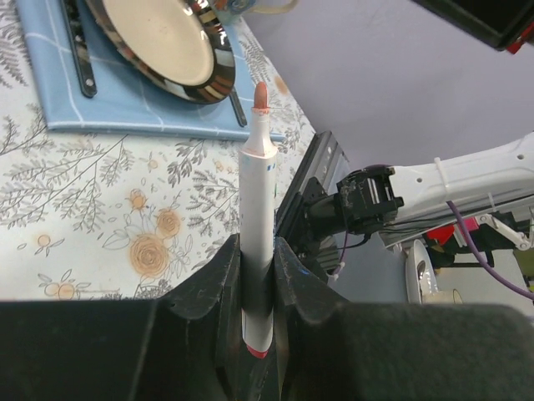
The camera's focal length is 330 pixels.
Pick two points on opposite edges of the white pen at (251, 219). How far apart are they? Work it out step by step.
True span ≈ 1.2 cm
Edges: (239, 219), (274, 220)
Span in the image = √((274 - 239)² + (220 - 219)²) = 35 px
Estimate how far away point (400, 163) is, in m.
0.746
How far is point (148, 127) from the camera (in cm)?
33.5
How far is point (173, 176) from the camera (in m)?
0.360
